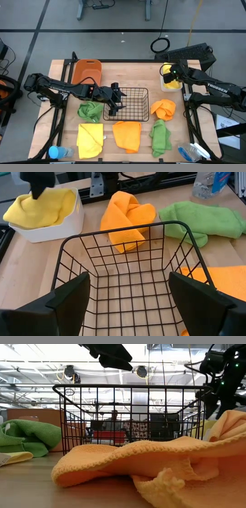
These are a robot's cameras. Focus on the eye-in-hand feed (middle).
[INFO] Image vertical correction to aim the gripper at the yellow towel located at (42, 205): Up
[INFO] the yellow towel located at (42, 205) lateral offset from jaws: 22.9 centimeters left
